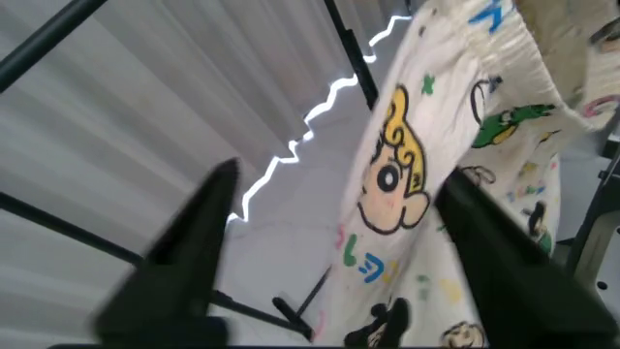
The spot at pixel (x=229, y=18) from the spot at pixel (x=313, y=269), distance (cm)? Use a full sentence.
The spot at pixel (x=229, y=18) and the spot at pixel (x=313, y=269) sit about 104.1 cm from each other.
When you look at this photo, can you tell me which of the two, the spot at pixel (x=62, y=271) or the spot at pixel (x=347, y=136), is positioned farther away from the camera that took it? Use a full sentence.
Given the spot at pixel (x=62, y=271) and the spot at pixel (x=347, y=136), the farther one from the lens is the spot at pixel (x=347, y=136).
Nearer to camera: the spot at pixel (x=313, y=269), or the spot at pixel (x=150, y=139)? Use a full sentence.
Depth-wise, of the spot at pixel (x=313, y=269) and the spot at pixel (x=150, y=139), the nearer is the spot at pixel (x=150, y=139).
How far off is the spot at pixel (x=23, y=301) from whoever took this picture (cm)? Use a full sentence.
From the viewpoint of this photo, the spot at pixel (x=23, y=301) is 105.4 cm away.
How far apart are the spot at pixel (x=150, y=139) and the spot at pixel (x=170, y=64) in real space, point to point (cm)? Use a full sentence.
From the spot at pixel (x=150, y=139) to the spot at pixel (x=170, y=64) it is 27.5 cm.
